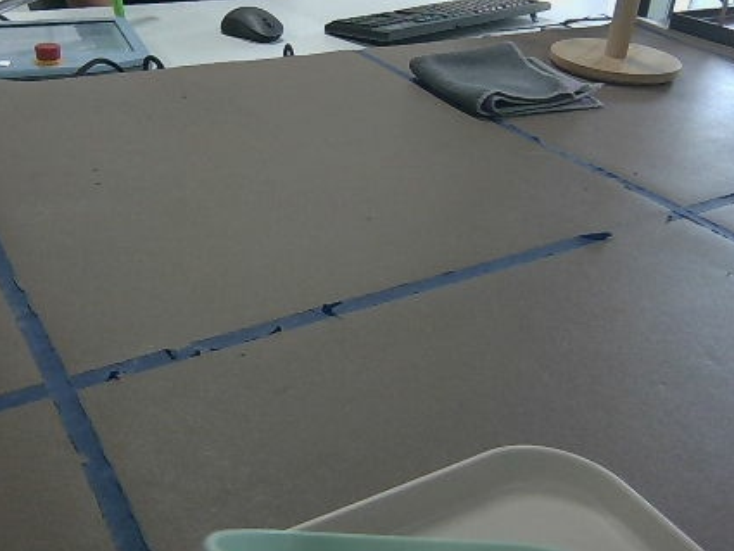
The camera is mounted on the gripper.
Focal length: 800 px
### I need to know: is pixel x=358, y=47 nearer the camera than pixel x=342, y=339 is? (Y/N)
N

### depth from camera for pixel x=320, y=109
64.3 centimeters

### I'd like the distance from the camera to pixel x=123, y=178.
49.8 centimeters

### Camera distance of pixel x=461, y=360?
36.7 centimeters

